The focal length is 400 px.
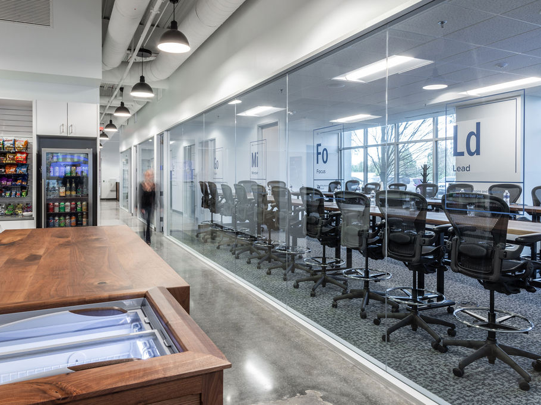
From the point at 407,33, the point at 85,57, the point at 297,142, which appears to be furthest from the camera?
the point at 85,57

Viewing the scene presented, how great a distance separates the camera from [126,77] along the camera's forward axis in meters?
8.33

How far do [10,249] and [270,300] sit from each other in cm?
278

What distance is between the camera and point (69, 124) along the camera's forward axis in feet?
19.1

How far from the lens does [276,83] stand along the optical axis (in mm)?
4327

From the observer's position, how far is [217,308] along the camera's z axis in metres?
4.16

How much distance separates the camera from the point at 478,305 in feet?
9.92

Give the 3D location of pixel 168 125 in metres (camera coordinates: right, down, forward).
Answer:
(-2.20, -1.66, 8.60)

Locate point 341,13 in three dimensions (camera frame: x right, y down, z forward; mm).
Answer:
(557, -1478, 3165)

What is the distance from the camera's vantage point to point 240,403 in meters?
2.42

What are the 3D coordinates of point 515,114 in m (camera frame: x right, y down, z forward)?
(1.37, -0.49, 2.29)

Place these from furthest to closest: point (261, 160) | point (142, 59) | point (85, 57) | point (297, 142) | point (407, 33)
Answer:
point (142, 59), point (85, 57), point (261, 160), point (297, 142), point (407, 33)

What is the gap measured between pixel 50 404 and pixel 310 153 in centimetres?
325

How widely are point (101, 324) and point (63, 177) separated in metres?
5.34

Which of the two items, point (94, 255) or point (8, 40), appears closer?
point (94, 255)

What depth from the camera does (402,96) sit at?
9.01 feet

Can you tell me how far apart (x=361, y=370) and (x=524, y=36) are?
2.33 meters

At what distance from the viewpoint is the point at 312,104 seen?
372 centimetres

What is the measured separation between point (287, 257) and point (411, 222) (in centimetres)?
164

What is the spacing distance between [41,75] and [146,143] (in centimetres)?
566

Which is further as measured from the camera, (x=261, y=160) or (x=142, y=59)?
(x=142, y=59)

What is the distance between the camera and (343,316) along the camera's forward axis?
355cm
